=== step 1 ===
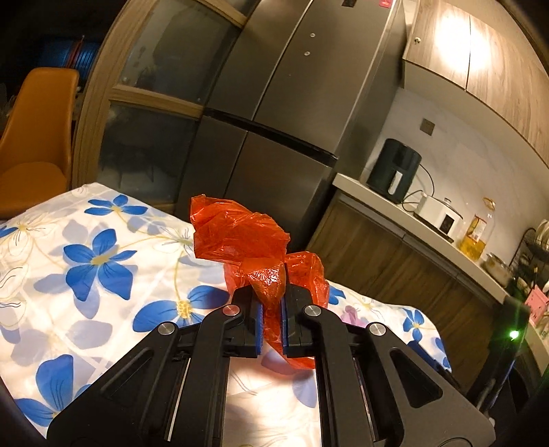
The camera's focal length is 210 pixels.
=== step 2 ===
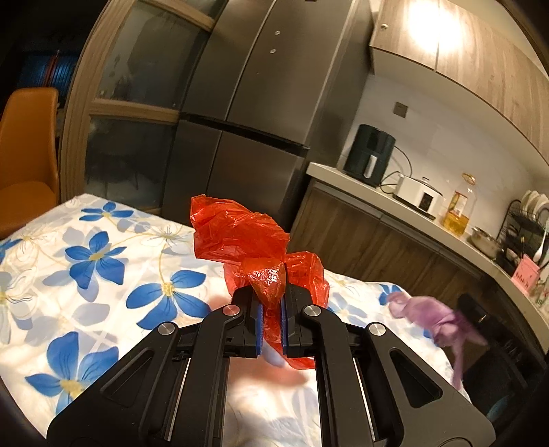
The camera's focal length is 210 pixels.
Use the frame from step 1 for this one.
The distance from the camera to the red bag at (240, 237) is 11.4cm.
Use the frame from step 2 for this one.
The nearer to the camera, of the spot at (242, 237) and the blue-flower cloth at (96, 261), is the spot at (242, 237).
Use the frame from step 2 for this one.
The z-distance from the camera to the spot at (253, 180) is 78.1cm.
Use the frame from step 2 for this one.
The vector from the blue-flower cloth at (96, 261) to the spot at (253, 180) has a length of 64.4cm.
